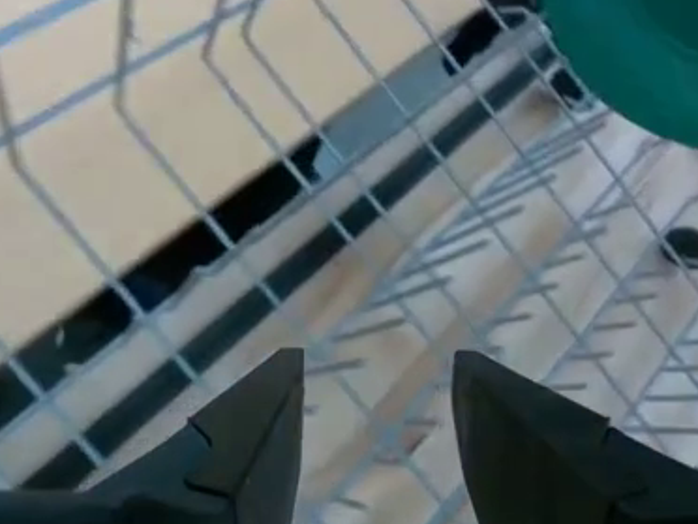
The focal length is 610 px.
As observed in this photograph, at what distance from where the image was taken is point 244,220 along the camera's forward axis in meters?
0.41

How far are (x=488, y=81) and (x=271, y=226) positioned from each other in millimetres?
234

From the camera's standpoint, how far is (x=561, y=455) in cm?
7.1

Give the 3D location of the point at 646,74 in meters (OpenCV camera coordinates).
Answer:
(0.157, -0.099, 0.328)

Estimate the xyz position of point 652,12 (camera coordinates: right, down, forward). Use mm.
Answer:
(156, -129, 320)

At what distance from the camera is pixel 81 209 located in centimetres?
36.7

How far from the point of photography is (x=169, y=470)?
6.2 cm

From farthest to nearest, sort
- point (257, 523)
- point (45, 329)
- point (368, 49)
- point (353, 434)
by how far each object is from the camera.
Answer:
point (368, 49)
point (353, 434)
point (45, 329)
point (257, 523)

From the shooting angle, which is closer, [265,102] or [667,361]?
[265,102]

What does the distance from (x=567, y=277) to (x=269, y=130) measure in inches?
10.71

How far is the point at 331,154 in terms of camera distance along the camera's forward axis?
1.440ft

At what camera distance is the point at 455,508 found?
42.1cm

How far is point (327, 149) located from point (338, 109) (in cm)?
3.5

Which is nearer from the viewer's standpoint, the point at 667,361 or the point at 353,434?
the point at 353,434

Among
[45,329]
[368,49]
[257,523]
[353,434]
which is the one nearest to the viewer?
[257,523]

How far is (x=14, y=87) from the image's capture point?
0.37 metres

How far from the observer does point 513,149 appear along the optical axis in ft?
1.68

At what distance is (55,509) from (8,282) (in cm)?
35.5

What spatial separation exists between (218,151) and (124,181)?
0.216 feet

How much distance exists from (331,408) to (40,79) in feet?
0.92

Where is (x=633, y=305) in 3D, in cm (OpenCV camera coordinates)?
(24.3, 3.7, 52.9)

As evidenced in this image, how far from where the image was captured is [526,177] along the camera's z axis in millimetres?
513

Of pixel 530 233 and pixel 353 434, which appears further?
pixel 530 233
